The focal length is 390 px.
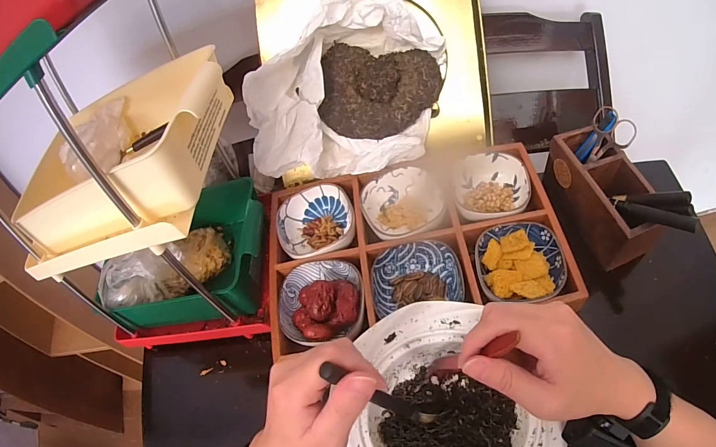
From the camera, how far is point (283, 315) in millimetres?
407

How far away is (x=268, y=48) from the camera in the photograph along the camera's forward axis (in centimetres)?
45.2

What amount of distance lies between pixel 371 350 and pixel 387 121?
0.276 metres

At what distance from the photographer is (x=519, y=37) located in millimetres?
476

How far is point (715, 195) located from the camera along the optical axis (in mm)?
1051

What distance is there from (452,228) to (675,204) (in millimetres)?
243

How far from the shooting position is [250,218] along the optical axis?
17.38 inches

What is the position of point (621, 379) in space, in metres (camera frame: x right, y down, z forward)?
(0.179, 0.113, 0.208)

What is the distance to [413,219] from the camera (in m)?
0.463

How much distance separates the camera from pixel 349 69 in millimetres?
461

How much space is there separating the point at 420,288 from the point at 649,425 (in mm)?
266

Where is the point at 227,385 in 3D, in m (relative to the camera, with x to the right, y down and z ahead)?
(-0.169, 0.187, 0.420)

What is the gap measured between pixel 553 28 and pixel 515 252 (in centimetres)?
35.8

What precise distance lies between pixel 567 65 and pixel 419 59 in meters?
0.324

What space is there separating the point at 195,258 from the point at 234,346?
12.0cm

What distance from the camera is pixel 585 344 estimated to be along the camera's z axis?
0.206 meters

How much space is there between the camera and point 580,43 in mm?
465

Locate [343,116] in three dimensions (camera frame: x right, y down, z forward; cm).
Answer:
(-2.2, -13.4, 47.6)
